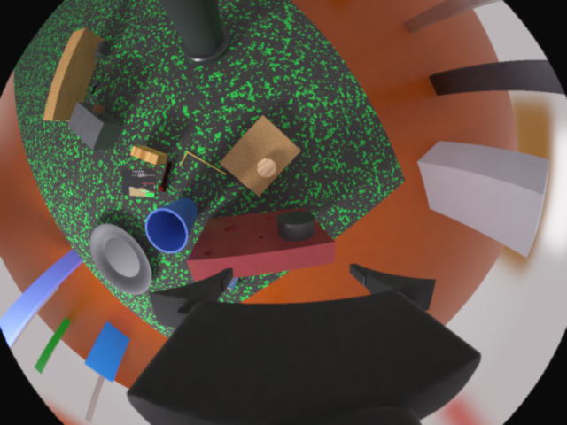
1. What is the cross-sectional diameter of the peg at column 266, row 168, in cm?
3.0
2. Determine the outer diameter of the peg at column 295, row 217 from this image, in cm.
5.1
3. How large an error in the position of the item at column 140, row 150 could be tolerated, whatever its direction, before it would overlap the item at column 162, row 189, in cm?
0.6
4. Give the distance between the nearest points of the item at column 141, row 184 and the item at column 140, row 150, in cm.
1.9
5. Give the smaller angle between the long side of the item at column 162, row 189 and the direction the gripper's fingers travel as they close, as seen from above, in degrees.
64
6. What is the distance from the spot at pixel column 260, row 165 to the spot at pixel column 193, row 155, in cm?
12.4
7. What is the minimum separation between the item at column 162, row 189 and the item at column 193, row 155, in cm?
1.4
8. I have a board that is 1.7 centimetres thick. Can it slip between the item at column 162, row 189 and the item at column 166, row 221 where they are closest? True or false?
True
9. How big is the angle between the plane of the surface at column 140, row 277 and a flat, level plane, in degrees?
23
